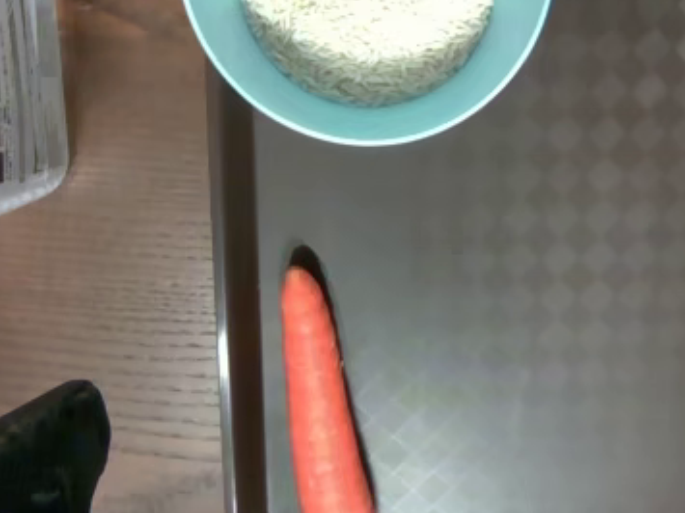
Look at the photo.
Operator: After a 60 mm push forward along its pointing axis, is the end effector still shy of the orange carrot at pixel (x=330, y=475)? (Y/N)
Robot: Y
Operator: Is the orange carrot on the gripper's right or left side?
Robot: left
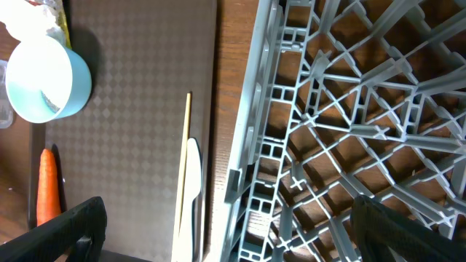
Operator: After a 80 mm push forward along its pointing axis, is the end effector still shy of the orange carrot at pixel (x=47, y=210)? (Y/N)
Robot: Y
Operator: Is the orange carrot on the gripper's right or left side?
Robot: left
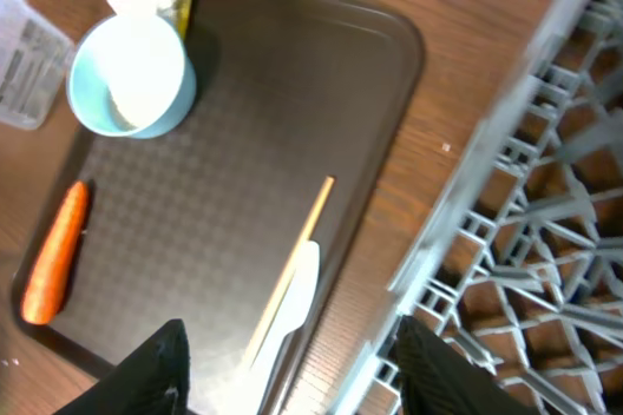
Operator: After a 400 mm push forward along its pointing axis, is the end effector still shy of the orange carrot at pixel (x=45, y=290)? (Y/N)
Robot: N
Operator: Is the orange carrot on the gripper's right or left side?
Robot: left
